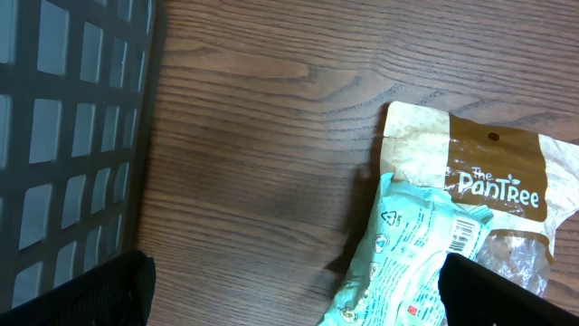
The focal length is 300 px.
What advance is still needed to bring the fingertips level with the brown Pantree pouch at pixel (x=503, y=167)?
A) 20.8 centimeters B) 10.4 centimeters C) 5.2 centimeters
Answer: B
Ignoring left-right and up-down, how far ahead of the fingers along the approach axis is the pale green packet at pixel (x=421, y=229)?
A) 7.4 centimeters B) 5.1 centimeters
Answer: A
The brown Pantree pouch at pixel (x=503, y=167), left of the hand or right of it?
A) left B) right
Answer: B
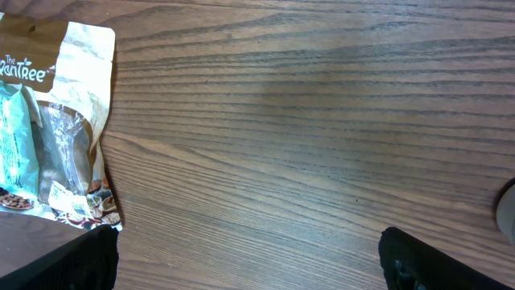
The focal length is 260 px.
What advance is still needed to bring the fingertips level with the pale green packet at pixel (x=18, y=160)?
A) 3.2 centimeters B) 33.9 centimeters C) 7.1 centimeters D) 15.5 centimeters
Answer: D
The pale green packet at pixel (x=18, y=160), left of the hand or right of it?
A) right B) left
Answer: B
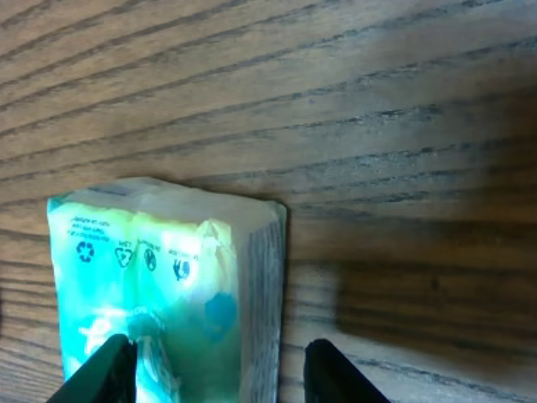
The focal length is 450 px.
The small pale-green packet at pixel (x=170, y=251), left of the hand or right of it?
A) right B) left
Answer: B
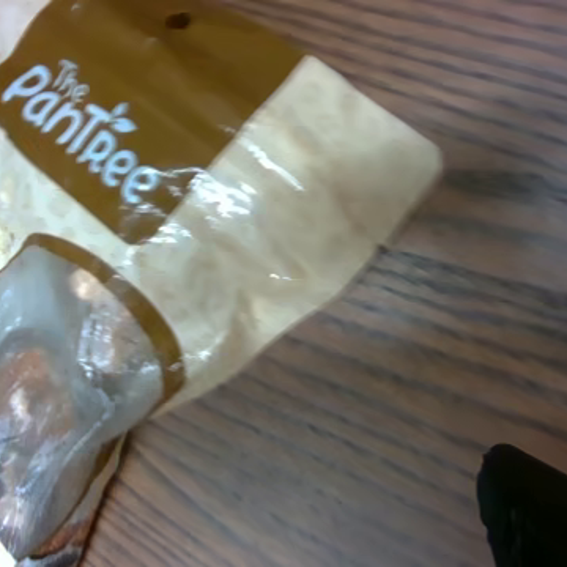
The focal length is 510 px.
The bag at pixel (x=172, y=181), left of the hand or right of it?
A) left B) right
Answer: A
